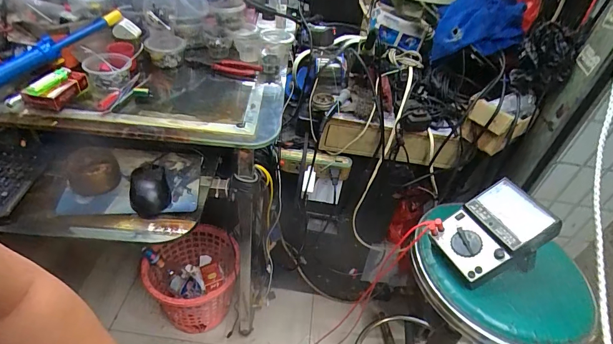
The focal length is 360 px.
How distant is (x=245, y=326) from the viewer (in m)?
1.104

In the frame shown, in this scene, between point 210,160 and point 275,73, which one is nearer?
point 210,160

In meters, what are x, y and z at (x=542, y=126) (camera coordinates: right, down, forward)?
(0.453, -0.087, 0.696)

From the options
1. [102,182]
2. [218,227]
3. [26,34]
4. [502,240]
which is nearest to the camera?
[502,240]

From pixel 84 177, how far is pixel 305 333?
0.824 metres

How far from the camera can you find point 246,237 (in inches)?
44.58

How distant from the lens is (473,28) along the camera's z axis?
0.708 m

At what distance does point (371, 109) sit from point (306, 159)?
17.7cm

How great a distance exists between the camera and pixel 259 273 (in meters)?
1.095

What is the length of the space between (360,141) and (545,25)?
1.269 ft

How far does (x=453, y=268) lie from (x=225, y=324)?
31.54 inches

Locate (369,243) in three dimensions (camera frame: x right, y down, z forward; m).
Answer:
(0.169, 0.191, 0.968)

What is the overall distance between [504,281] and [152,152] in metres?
0.691

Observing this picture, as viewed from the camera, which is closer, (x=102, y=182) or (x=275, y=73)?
(x=102, y=182)

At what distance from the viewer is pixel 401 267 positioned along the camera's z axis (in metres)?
1.214

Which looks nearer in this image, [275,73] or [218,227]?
[275,73]

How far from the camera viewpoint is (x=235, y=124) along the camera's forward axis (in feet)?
2.015

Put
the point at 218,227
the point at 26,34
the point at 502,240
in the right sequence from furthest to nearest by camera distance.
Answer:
the point at 218,227, the point at 26,34, the point at 502,240

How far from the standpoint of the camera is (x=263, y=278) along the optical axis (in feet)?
3.761

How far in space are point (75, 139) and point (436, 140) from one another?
0.722 meters

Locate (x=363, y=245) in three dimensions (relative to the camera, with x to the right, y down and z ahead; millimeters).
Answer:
(155, 199, 983)

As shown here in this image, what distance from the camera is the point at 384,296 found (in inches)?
51.32

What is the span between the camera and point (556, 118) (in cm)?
66.1
